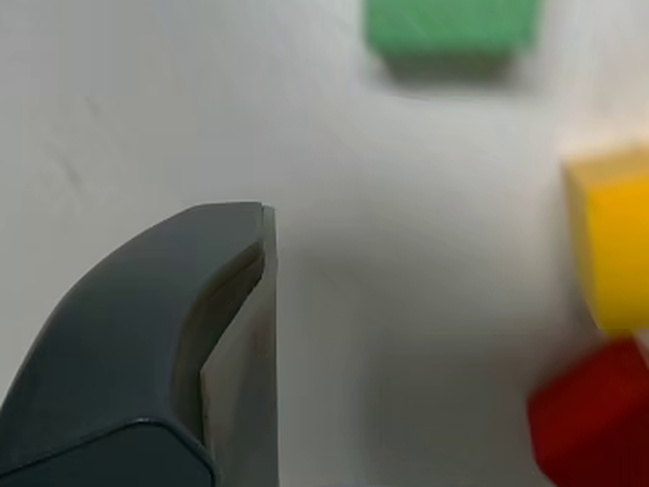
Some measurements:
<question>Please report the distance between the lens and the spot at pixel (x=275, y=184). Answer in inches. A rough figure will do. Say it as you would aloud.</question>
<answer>nine inches</answer>
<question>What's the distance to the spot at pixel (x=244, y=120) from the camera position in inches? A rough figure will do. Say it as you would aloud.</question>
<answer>nine inches</answer>
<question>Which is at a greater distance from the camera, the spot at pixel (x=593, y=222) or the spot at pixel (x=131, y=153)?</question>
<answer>the spot at pixel (x=131, y=153)</answer>
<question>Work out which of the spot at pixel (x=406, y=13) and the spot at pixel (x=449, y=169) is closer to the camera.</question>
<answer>the spot at pixel (x=406, y=13)</answer>
